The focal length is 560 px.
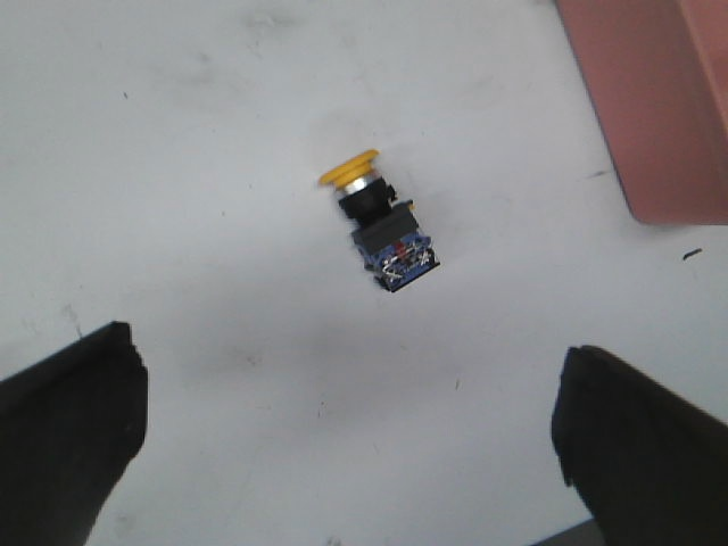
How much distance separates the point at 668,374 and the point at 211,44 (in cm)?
34.6

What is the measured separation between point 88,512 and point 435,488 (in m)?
0.281

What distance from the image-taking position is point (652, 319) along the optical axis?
35.9cm

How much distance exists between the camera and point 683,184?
1.002 feet

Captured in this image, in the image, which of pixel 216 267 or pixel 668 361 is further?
pixel 668 361

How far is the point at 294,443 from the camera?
0.319m

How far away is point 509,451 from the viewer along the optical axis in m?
0.339

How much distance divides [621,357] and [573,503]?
0.308 feet

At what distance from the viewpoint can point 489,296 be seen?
0.343 meters

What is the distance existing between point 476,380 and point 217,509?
16.4 cm

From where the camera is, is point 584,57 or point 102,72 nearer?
point 102,72

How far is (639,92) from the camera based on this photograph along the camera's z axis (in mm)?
313

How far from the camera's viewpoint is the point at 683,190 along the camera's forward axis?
12.08 inches

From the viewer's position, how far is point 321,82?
0.333m

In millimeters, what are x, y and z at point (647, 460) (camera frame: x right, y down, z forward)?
(38, 29, 76)

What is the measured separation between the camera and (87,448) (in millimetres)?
81

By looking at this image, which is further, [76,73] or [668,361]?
[668,361]

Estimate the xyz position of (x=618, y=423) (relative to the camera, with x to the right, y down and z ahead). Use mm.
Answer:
(37, 26, 82)

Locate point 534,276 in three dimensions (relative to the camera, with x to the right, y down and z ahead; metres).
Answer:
(0.105, 0.018, 0.348)

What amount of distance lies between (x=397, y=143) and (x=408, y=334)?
11.5 cm

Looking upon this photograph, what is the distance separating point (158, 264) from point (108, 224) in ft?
0.113
